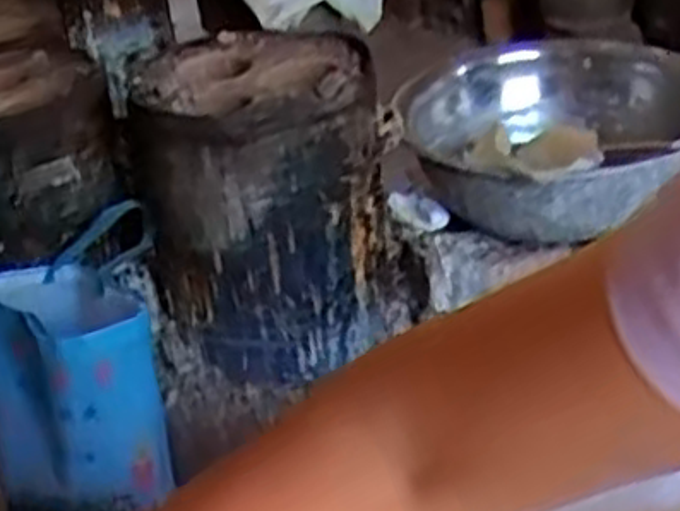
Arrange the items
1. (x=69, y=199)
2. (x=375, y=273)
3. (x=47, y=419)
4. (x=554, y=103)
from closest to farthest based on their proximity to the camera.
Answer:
(x=47, y=419) → (x=69, y=199) → (x=375, y=273) → (x=554, y=103)

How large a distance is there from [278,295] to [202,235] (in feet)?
0.484

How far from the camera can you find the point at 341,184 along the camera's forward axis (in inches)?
61.78

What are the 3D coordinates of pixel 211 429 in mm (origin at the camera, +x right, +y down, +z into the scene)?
(-199, 270, 1640)

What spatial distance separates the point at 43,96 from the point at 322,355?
59.8cm

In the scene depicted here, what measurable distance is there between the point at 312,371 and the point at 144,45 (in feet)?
4.080

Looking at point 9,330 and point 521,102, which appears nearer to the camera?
point 9,330

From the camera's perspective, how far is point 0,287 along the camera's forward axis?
1.530m

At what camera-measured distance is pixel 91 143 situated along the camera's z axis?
158.8 cm

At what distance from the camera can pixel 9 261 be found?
5.052ft

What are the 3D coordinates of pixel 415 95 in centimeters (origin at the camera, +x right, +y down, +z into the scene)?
(13.7, -29.3, 195.6)

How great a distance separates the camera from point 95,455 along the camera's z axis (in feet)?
4.898

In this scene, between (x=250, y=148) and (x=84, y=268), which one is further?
(x=84, y=268)

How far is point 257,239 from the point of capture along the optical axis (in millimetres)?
1543

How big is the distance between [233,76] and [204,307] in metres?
0.363

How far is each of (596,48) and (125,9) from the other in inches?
45.21

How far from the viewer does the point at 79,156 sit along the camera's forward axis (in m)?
1.566

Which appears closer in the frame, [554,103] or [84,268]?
[84,268]

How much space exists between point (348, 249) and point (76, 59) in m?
0.538

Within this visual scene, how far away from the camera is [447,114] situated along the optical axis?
2002 millimetres

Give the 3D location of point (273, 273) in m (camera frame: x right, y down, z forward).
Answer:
(-0.099, 0.027, 1.576)

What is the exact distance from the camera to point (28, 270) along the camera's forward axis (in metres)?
1.562

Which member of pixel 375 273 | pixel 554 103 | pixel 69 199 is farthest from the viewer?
pixel 554 103
